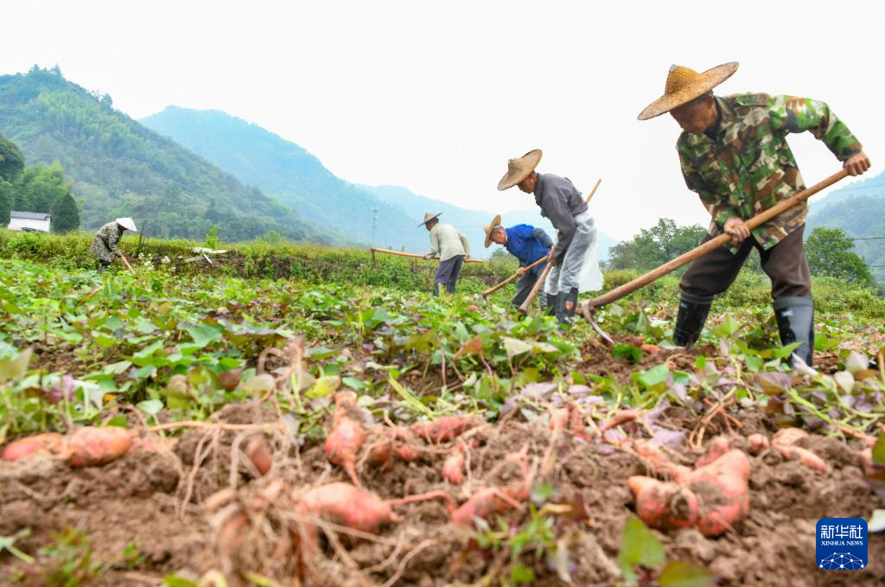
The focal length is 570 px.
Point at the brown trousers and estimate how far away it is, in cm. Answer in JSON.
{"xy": [731, 264], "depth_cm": 258.8}
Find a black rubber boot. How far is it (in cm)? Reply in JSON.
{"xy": [797, 325], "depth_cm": 222.4}
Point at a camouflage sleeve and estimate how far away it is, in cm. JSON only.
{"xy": [813, 123], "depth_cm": 230.3}
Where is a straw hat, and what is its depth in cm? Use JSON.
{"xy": [687, 86], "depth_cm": 243.7}
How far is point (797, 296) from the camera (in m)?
2.269
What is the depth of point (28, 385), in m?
1.304
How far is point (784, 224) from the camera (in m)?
2.321
